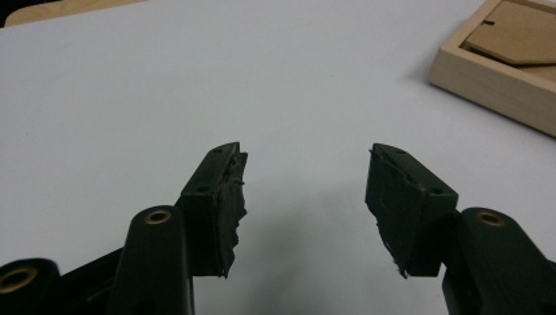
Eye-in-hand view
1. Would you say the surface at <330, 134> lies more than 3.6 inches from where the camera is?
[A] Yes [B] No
A
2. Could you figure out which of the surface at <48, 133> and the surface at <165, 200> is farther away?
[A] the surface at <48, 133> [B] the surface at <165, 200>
A
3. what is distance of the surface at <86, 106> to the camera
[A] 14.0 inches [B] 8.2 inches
B
